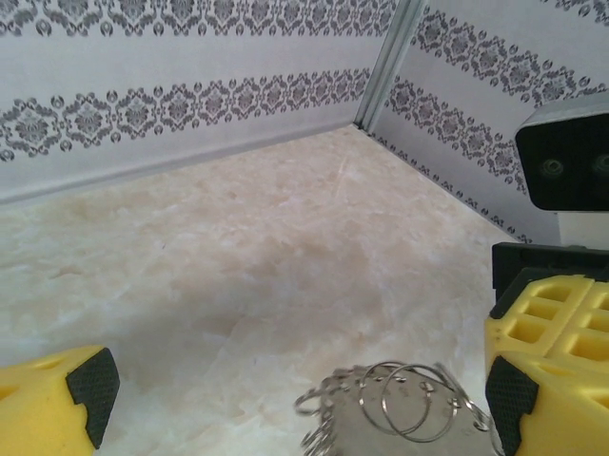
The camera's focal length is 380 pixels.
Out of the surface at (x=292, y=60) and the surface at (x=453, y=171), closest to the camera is the surface at (x=292, y=60).
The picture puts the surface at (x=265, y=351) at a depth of 36.6 centimeters.
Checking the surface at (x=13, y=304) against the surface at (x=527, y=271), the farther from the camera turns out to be the surface at (x=13, y=304).
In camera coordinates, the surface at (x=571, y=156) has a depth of 14.6 centimeters.
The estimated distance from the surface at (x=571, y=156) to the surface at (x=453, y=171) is 65.4 centimeters.
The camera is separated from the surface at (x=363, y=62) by 74.5 centimeters.
